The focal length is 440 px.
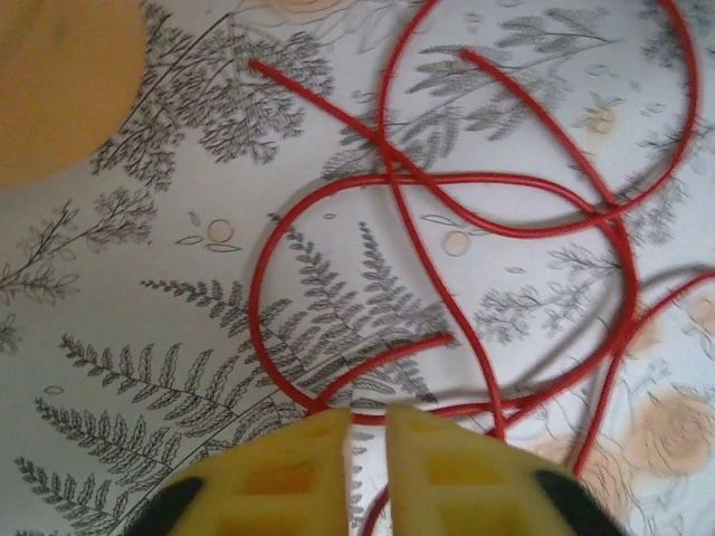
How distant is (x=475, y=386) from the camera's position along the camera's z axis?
5.44 inches

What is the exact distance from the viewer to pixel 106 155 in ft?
0.427

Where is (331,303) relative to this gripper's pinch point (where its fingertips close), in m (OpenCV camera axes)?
(-0.011, -0.024, 0.041)

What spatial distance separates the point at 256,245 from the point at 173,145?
0.039m

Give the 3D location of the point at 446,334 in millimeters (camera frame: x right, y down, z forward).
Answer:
(27, 21, 137)

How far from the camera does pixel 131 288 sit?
0.130 meters

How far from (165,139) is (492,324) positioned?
117 mm

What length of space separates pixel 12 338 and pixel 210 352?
0.189 feet

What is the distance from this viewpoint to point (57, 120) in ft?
0.347

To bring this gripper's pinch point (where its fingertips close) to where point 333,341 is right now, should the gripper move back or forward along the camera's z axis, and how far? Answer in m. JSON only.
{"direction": "forward", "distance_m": 0.041}

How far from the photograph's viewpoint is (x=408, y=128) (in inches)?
5.42

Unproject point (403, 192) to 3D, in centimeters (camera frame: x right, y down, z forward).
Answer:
(1.3, -2.4, 13.7)

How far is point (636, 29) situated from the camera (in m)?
0.145

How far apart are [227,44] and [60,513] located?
150 millimetres

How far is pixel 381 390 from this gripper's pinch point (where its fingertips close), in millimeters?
42

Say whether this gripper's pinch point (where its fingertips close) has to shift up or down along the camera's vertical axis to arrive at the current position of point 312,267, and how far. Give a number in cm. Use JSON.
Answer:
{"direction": "up", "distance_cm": 3.5}

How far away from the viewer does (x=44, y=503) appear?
5.00 inches

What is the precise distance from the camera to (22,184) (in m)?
0.128

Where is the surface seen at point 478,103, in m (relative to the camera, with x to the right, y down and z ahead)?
(0.038, -0.053, 0.140)

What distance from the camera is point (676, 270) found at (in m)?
0.144

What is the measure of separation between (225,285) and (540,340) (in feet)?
0.332

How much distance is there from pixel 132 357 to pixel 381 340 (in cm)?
7.5
